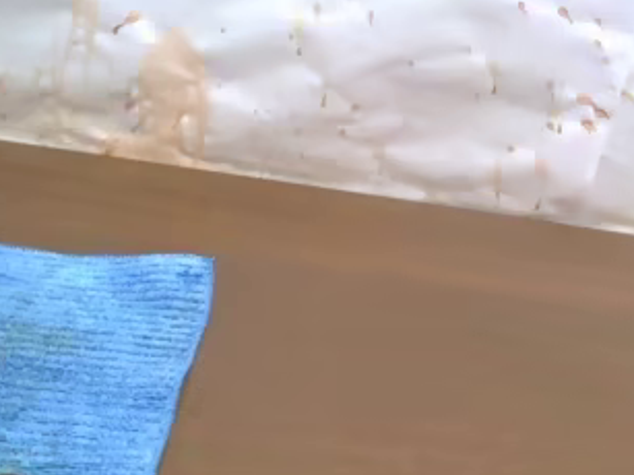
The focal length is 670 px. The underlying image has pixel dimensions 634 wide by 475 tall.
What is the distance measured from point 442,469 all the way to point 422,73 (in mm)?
360

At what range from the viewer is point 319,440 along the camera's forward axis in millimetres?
340

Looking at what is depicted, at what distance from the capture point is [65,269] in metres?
0.435

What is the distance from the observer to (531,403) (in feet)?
1.285

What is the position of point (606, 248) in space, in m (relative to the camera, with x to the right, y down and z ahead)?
(0.261, 0.011, 0.601)

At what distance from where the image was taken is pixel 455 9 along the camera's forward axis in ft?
1.844

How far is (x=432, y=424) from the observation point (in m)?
0.362

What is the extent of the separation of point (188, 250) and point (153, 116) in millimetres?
173

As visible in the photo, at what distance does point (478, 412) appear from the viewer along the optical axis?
37.7 centimetres

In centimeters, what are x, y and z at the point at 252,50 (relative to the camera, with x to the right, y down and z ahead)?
(-5.4, -15.8, 57.8)

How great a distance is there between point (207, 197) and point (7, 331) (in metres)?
0.227

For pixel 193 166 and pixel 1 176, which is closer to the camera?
pixel 1 176

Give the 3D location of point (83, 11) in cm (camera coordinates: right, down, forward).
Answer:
(-19.4, -18.7, 56.5)

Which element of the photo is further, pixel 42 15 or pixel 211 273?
pixel 42 15

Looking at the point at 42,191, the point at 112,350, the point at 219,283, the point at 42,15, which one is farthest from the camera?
the point at 42,15

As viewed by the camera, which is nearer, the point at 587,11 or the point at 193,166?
the point at 587,11

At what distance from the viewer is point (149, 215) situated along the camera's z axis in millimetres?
522

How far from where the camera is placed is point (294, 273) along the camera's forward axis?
0.479m

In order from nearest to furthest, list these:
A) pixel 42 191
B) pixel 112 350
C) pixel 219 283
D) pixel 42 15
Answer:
1. pixel 112 350
2. pixel 219 283
3. pixel 42 191
4. pixel 42 15

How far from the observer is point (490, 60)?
57.9 cm

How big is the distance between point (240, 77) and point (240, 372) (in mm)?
302

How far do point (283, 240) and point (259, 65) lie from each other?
0.164m

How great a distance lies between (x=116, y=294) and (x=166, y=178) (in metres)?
0.188
